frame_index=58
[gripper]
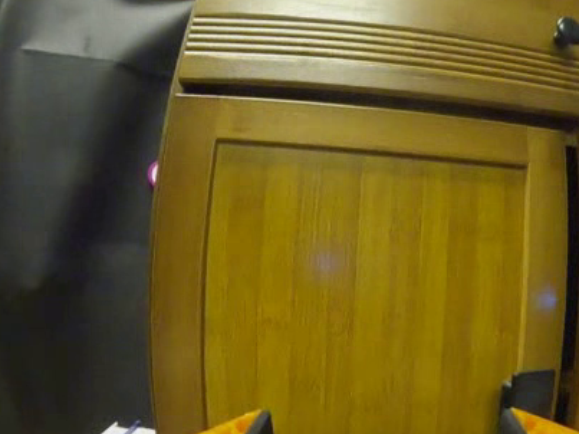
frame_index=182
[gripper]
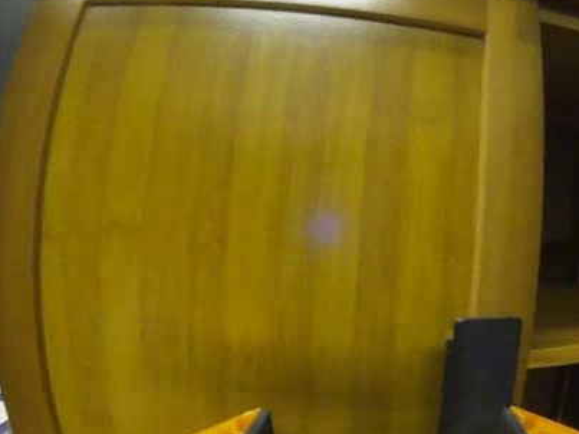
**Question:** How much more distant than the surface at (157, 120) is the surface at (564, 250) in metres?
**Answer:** 0.345 metres

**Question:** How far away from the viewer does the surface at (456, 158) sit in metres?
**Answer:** 0.190 metres

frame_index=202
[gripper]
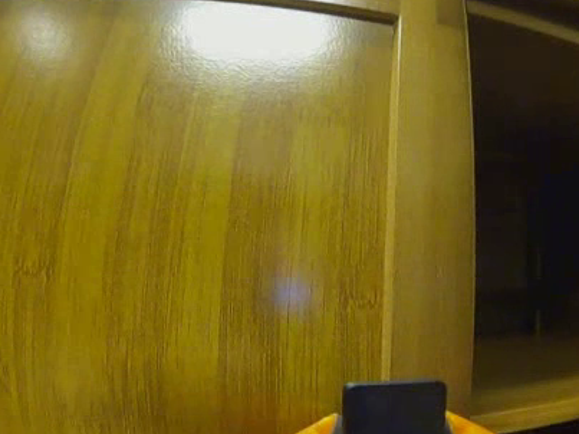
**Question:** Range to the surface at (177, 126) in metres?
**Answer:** 0.146 metres

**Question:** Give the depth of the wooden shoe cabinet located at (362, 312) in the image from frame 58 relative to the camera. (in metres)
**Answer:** 0.261 metres

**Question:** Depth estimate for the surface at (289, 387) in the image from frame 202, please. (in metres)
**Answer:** 0.136 metres

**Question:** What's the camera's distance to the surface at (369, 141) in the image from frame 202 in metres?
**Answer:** 0.154 metres

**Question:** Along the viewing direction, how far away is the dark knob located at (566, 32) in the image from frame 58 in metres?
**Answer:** 0.262 metres

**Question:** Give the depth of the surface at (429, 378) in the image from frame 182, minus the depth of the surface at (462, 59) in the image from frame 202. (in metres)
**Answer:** 0.026 metres

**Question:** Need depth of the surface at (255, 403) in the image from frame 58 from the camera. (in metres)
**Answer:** 0.255 metres

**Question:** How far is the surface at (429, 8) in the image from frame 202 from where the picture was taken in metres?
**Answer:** 0.165 metres

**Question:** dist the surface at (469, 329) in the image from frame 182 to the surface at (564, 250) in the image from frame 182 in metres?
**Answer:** 0.478 metres

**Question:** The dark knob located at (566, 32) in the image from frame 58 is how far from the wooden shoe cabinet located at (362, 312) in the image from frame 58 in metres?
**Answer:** 0.265 metres

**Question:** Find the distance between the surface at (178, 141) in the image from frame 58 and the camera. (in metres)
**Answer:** 0.269 metres

